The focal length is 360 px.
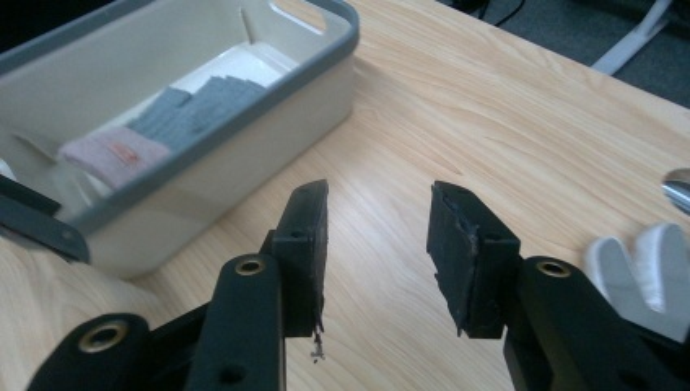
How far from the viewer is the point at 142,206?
211mm

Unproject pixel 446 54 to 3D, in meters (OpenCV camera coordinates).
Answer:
(0.107, -0.147, 0.370)

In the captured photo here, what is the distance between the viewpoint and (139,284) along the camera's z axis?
0.256 m

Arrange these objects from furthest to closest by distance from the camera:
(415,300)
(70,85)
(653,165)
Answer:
(70,85), (653,165), (415,300)

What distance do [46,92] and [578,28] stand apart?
1642 mm

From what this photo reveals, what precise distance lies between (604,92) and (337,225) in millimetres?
280

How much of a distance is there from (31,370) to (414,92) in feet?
1.192

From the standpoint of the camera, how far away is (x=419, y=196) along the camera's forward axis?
279 mm

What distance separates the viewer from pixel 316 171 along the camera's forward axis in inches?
11.77

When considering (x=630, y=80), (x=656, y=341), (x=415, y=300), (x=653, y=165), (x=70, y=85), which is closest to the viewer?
(x=656, y=341)

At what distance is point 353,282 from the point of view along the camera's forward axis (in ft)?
0.805

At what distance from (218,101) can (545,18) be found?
5.018ft

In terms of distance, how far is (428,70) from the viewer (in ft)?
1.176

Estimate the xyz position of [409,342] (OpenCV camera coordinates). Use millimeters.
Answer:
(41, 93, 222)

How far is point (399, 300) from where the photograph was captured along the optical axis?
0.236 metres

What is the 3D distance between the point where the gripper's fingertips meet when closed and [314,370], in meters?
0.148

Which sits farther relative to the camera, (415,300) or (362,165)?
(362,165)

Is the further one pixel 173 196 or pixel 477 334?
pixel 173 196

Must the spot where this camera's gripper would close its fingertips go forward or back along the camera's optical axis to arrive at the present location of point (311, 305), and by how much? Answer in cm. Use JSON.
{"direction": "back", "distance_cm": 3.6}

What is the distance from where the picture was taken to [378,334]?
226 millimetres

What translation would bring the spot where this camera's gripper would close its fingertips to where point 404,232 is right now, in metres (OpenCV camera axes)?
(0.036, 0.021, 0.151)

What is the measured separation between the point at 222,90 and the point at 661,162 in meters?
0.376

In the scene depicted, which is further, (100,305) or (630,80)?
(630,80)

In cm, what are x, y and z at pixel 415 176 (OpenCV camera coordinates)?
(5.8, -1.5, 29.0)

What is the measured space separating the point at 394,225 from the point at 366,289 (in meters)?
0.053

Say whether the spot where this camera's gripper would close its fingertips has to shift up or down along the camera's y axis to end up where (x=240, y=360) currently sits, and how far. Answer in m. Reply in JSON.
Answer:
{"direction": "down", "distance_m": 0.016}

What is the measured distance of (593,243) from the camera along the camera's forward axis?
231 mm
